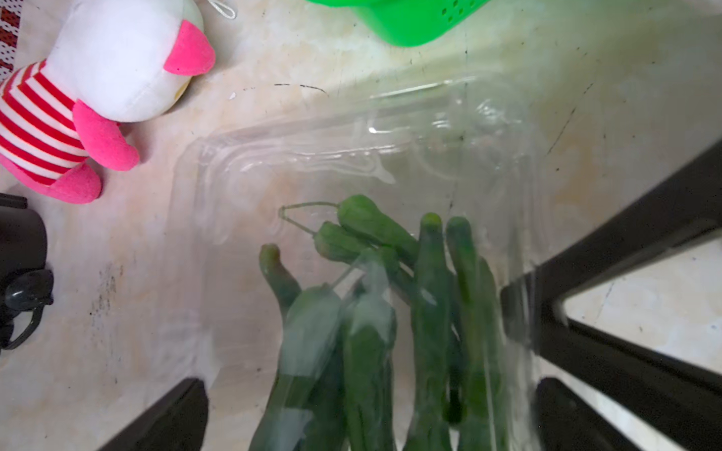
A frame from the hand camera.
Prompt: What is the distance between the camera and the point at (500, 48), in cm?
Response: 20.5

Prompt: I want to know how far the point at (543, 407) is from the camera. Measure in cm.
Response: 9.1

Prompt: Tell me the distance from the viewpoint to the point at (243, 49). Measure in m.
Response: 0.281

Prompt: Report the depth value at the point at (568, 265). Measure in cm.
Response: 9.9

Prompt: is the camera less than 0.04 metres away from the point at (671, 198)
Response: no

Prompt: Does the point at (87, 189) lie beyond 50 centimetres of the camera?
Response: no

